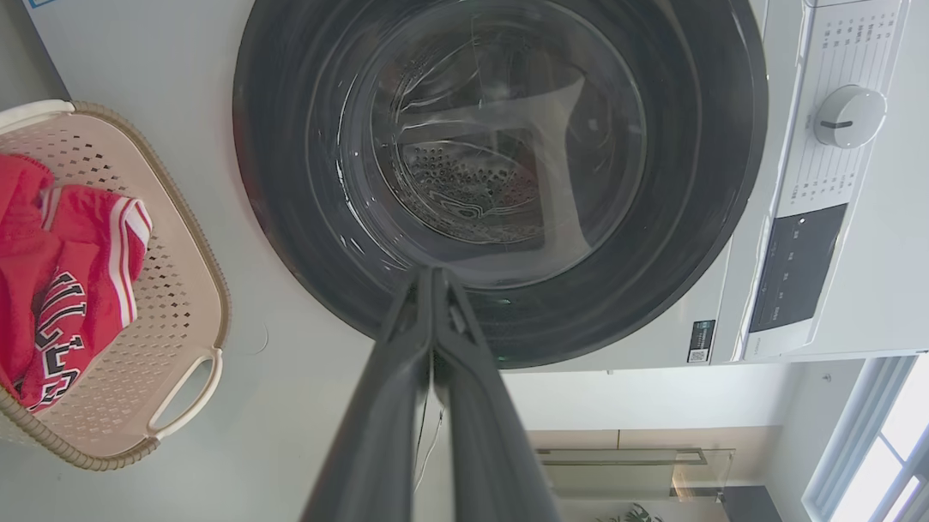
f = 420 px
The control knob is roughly 55 millimeters across.
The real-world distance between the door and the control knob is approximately 299 millimeters.
